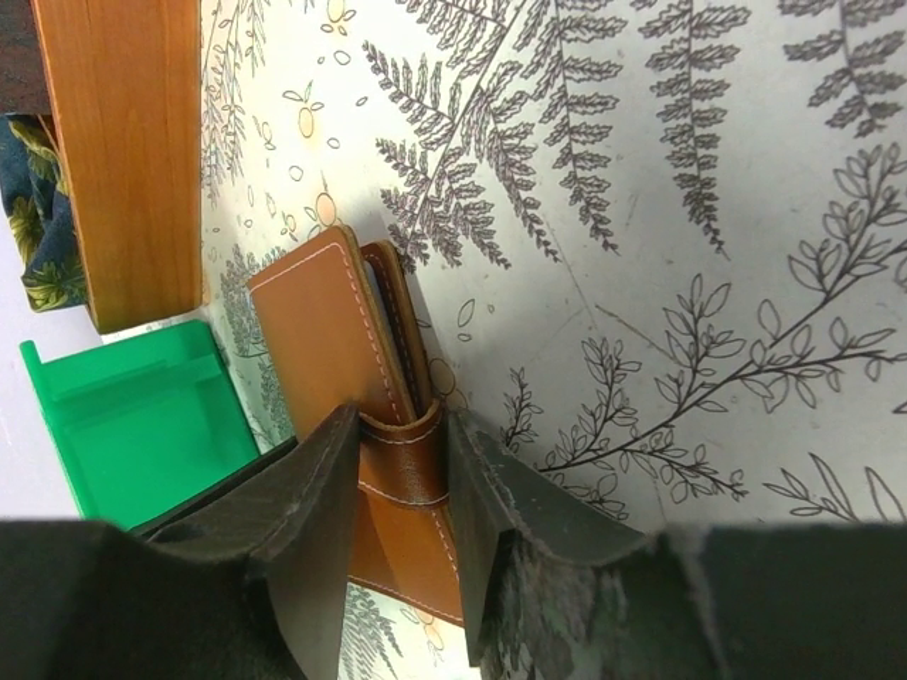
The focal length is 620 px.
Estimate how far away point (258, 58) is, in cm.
17.9
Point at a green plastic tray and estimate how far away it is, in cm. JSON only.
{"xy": [145, 421], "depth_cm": 27.2}
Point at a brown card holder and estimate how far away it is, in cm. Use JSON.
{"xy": [337, 322], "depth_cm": 15.9}
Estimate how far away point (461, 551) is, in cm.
12.2
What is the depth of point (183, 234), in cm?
26.3
